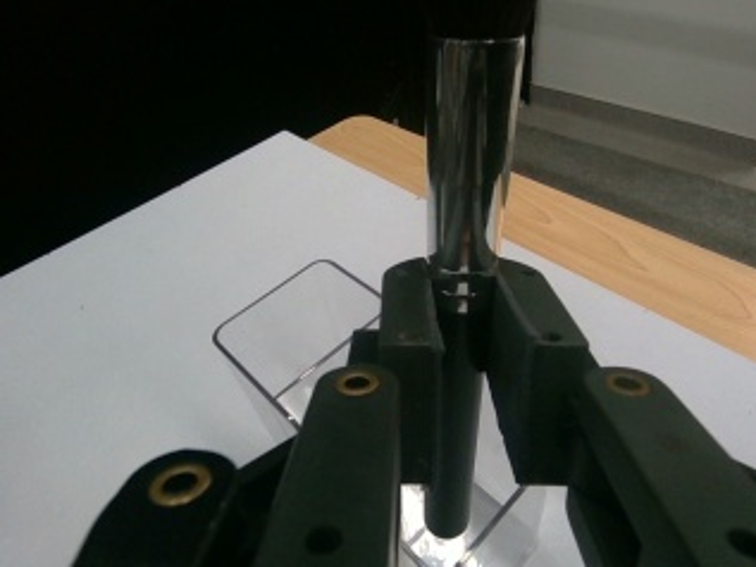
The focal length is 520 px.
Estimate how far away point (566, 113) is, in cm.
184.9
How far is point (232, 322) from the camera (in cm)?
21.3
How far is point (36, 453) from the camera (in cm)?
29.6
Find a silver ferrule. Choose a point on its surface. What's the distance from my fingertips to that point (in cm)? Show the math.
Where the fingertips would meet: at (450, 310), depth ≈ 11.2 cm
Silver ferrule: at (475, 65), depth ≈ 7.4 cm
Ahead = object depth − fingertip depth = 7.4 − 11.2 = -3.8 cm
Right of the fingertips ≈ 0.1 cm
Down from the fingertips ≈ -3.8 cm
Straight-line distance = √(ahead² + right² + down²) = √((-3.8)² + 0.1² + (-3.8)²) = 5.4 cm
